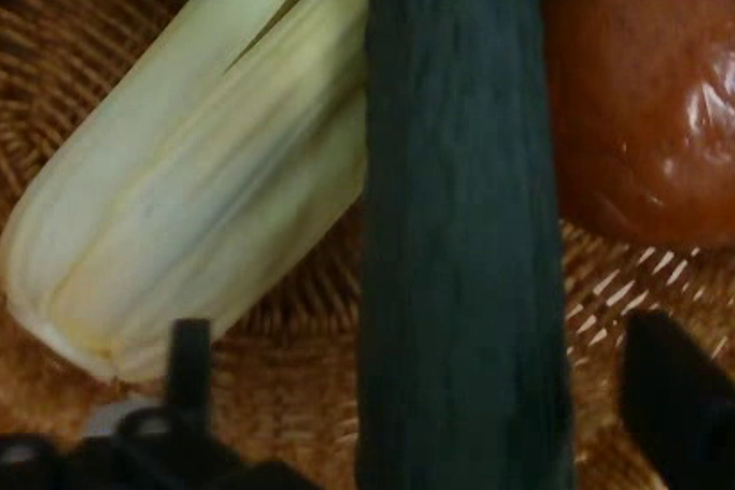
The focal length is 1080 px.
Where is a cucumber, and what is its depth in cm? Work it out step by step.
Position in the image: (464, 374)
Opposite edges: (368, 163), (550, 161)
Span in pixels = sqrt((550 - 368)^2 + (163 - 161)^2) = 182 px
Actual span ≈ 3.4 cm
Depth = focal length * actual span / span in pixels = 1080 * 3.4 / 182 = 20.2 cm
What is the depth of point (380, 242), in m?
0.204
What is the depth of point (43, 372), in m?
0.245
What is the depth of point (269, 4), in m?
0.248
